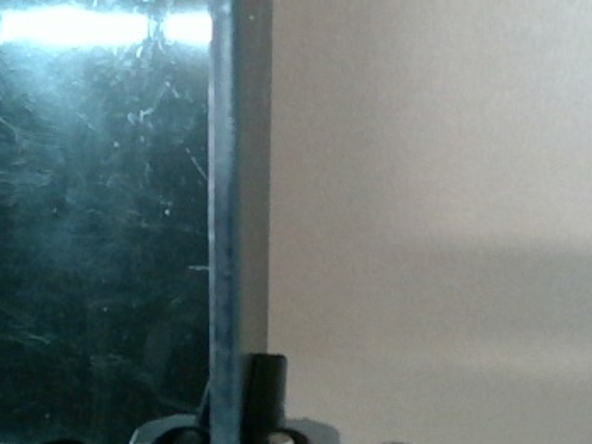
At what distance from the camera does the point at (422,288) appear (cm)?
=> roughly 24.0 centimeters
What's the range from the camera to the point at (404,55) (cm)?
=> roughly 22.8 centimeters
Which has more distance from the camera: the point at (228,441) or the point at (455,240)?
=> the point at (455,240)
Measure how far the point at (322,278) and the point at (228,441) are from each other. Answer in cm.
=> roughly 13.0 centimeters
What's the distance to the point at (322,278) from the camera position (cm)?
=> roughly 23.8 centimeters
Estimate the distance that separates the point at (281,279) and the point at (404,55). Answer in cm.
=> roughly 9.1 centimeters
